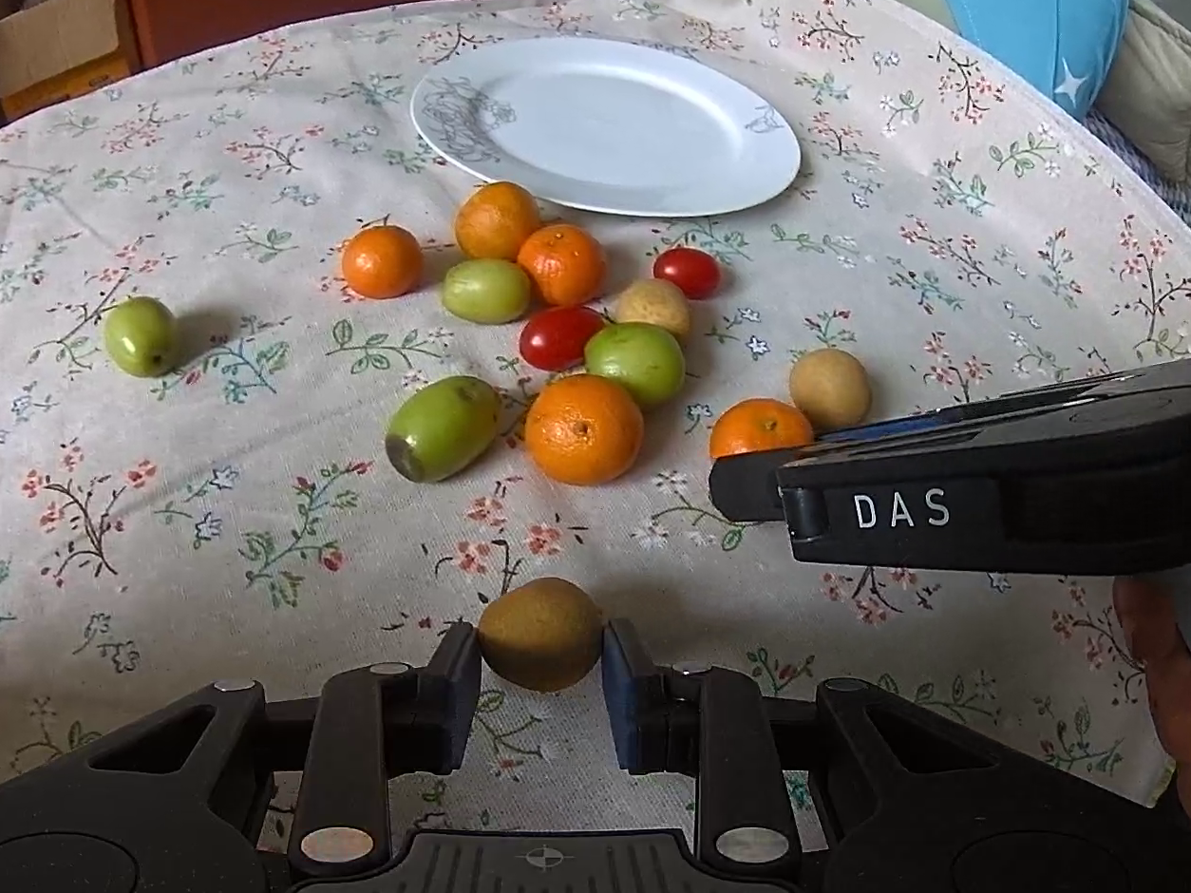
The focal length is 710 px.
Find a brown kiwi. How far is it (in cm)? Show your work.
Location: (541, 634)
Edges: (487, 665), (599, 609)
Span in the image = √((599 - 487)² + (665 - 609)²) = 125 px
True span ≈ 2.6 cm
Depth = focal length × true span / span in the image = 710 × 2.6 / 125 = 14.8 cm
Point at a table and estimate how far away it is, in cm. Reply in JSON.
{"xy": [24, 572], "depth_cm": 18.1}
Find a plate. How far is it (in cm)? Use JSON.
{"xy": [736, 187], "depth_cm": 31.2}
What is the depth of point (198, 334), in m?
0.24
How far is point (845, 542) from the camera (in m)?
0.12
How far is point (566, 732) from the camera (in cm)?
17.3
